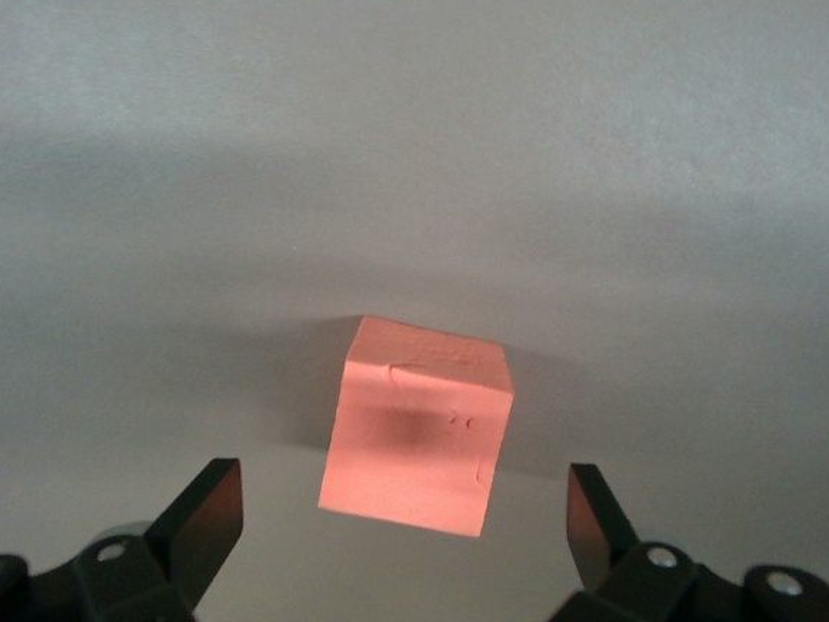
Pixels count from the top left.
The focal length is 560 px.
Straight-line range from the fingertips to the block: 39 millimeters.
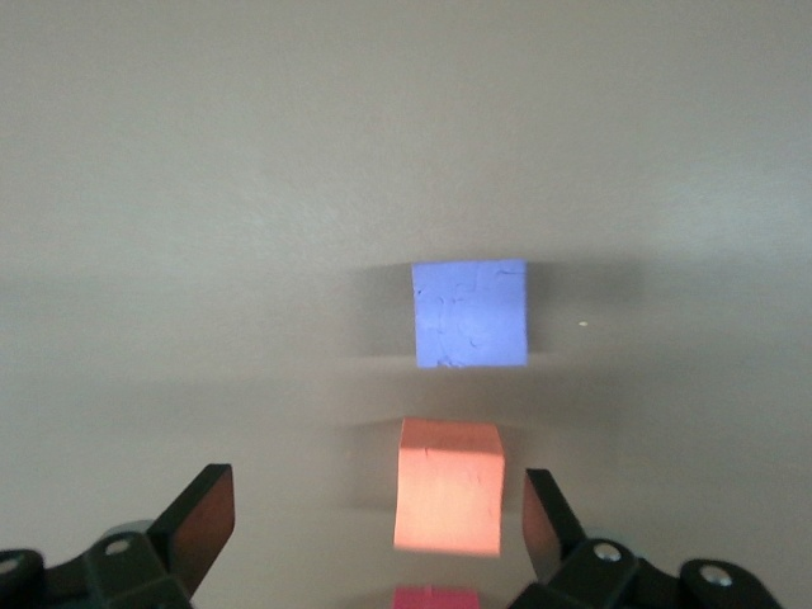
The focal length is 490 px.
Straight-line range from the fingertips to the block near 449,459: 127 millimeters.
